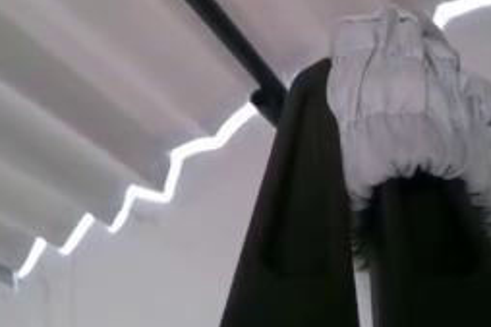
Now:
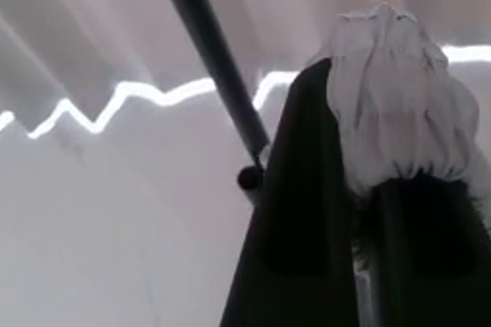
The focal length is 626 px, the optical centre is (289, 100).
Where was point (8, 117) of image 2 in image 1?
[88, 219]
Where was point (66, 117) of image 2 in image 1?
[137, 201]
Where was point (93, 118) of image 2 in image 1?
[161, 189]
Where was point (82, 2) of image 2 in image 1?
[115, 83]
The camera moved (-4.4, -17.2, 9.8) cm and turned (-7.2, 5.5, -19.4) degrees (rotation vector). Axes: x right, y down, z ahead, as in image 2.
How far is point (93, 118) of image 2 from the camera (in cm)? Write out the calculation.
In image 1: (161, 189)
Lens distortion: small
Without the rotation = (161, 189) rotated by (7.2, -5.5, 19.4) degrees = (89, 54)
Disparity in y = 54 − 118 = -64 px
Pixels from centre = 54 − 100 = -46 px
Depth = (focal length × move down − pixels from centre × move ahead) ÷ disparity = (626 × (-17.2) − (-46) × 9.8) ÷ (-64) = (-10767.2 − (-450.8)) ÷ (-64) = -10316.4 ÷ (-64) = 161.2 cm
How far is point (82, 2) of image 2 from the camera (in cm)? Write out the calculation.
In image 1: (115, 83)
Lens distortion: small
Without the rotation = (115, 83) rotated by (7.2, -5.5, 19.4) degrees = (76, -67)
Disparity in y = -67 − 2 = -69 px
Pixels from centre = -67 − 100 = -167 px
Depth = (focal length × move down − pixels from centre × move ahead) ÷ disparity = (626 × (-17.2) − (-167) × 9.8) ÷ (-69) = (-10767.2 − (-1636.6)) ÷ (-69) = -9130.6 ÷ (-69) = 132.3 cm
